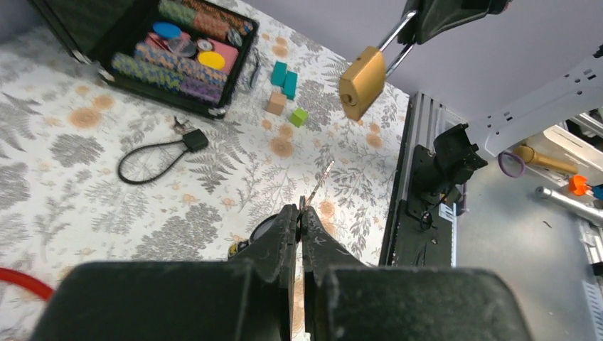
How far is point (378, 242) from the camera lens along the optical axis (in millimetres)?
537

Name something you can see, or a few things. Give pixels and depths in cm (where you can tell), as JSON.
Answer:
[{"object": "padlock", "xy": [363, 82], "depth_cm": 14.8}, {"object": "thin silver key", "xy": [320, 186]}]

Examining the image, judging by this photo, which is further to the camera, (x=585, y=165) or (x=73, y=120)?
(x=585, y=165)

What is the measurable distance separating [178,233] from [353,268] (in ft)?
1.436

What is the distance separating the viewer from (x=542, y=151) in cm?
84.8

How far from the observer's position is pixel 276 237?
3.92 inches

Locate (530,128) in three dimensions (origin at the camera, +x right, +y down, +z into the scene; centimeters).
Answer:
(35.5, -7.0, 47.0)

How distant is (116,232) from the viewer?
39.8 centimetres

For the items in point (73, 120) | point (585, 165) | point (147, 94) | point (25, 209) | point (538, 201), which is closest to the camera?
point (25, 209)

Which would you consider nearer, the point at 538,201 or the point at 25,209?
the point at 25,209

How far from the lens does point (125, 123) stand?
0.485 meters

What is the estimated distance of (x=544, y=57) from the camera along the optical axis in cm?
68.7

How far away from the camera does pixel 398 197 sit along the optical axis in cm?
61.1

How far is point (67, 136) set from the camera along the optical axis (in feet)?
1.447

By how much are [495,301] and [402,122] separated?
0.761 m

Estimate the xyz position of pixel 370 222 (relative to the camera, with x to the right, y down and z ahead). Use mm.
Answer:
(123, 89, 554)

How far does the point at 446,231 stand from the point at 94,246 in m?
0.589

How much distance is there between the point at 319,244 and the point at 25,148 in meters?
0.502
